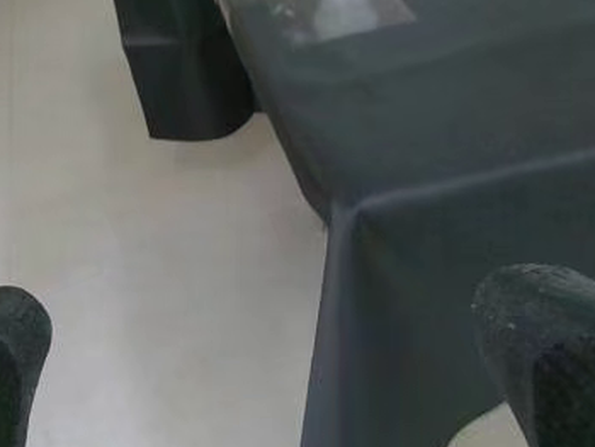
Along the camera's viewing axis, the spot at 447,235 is 238 millimetres out.
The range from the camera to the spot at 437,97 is 269 millimetres.
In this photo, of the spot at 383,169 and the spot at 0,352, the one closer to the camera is the spot at 0,352.
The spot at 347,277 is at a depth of 231 millimetres.
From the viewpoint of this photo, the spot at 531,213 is 245 millimetres away.
